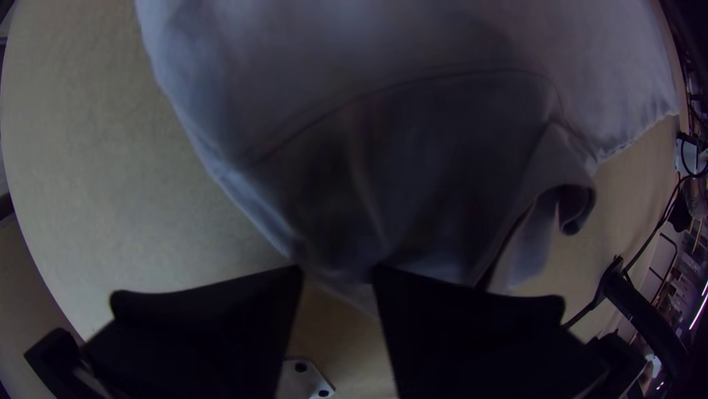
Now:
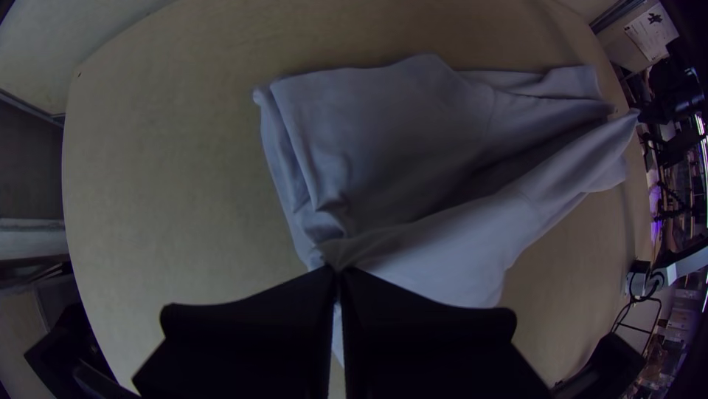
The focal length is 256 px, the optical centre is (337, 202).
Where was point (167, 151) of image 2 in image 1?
out of view
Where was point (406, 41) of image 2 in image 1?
out of view
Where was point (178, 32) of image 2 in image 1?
out of view
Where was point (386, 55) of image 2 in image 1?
out of view
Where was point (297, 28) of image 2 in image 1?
out of view
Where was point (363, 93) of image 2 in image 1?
out of view
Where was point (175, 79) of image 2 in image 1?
out of view
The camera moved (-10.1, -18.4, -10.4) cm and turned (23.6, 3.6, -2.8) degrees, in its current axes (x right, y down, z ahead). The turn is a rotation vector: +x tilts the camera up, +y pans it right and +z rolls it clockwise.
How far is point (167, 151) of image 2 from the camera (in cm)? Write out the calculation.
Match in image 1: out of view, so can't triangulate
Depth by eye: about 20.5 cm
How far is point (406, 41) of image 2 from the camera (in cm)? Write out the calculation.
Match in image 1: out of view, so can't triangulate
Depth by eye: about 23.2 cm
